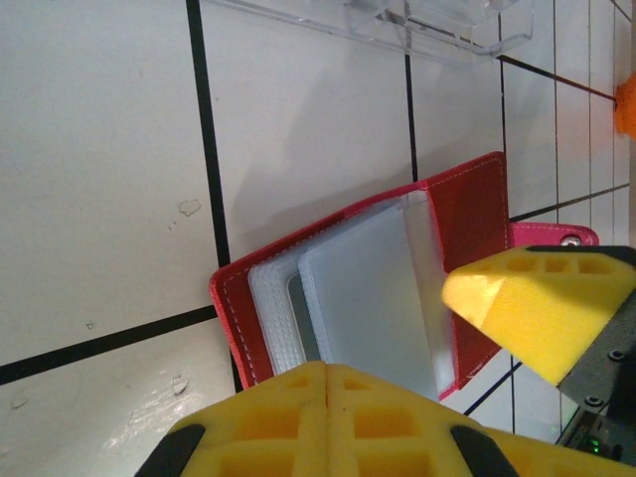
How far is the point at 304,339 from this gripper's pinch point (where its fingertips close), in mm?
23

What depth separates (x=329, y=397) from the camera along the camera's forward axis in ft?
0.241

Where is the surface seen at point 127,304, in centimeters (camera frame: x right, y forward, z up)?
(-4.6, 9.6, -1.6)

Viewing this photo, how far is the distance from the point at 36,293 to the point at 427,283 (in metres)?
0.131

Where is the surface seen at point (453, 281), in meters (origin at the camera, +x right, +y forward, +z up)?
(0.055, 0.157, -0.016)

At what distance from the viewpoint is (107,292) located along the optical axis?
0.305 feet

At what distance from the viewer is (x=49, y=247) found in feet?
0.278

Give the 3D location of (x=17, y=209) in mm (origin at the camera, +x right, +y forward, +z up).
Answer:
(-62, 81, 7)

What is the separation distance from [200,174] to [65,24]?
4.4cm

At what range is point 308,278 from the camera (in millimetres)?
114

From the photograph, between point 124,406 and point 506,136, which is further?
point 506,136

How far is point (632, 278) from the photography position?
128 mm

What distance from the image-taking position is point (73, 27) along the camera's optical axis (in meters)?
0.086

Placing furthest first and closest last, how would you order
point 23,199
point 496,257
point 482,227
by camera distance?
point 482,227 → point 496,257 → point 23,199

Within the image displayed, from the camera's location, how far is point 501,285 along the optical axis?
147 millimetres

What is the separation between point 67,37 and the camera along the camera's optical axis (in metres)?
0.086

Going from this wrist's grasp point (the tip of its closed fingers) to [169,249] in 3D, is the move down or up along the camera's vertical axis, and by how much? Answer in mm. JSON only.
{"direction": "up", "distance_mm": 32}

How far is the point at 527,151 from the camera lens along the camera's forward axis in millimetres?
267

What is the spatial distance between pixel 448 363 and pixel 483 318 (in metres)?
0.031

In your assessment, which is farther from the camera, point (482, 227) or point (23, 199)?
point (482, 227)

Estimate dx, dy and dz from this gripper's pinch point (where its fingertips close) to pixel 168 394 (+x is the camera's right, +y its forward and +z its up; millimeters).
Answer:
(-41, 10, -6)

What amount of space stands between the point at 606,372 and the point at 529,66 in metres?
0.212

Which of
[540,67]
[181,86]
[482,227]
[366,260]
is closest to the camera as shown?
[181,86]

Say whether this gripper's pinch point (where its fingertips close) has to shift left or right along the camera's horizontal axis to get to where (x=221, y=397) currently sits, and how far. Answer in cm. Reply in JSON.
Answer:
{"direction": "left", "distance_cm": 2.9}

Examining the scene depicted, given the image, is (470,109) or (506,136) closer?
(470,109)

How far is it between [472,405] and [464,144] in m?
0.146

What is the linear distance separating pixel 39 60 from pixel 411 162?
0.451 feet
